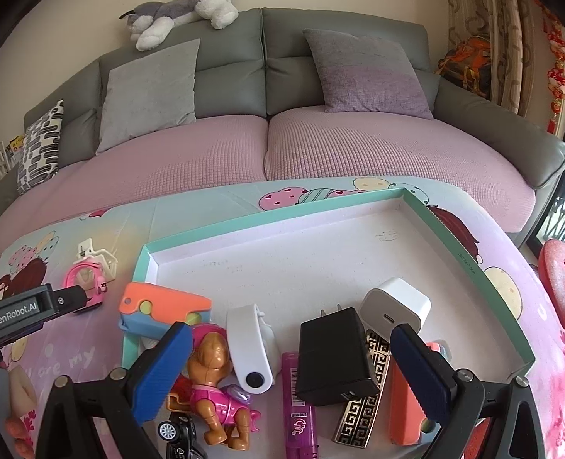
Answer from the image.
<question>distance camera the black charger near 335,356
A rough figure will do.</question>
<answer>0.11 m or so.</answer>
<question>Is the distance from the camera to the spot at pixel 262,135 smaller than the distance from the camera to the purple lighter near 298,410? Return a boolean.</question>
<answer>false</answer>
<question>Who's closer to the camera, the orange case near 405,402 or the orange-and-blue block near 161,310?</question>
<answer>I'd say the orange case.</answer>
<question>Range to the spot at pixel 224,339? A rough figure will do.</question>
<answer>Depth: 0.12 m.</answer>
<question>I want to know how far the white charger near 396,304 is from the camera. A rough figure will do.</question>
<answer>Maybe 0.13 m.</answer>
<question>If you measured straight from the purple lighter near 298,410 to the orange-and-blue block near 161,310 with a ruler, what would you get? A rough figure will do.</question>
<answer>Roughly 0.11 m.</answer>
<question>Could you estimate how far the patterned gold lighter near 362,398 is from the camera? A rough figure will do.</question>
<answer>The patterned gold lighter near 362,398 sits about 0.11 m away.</answer>
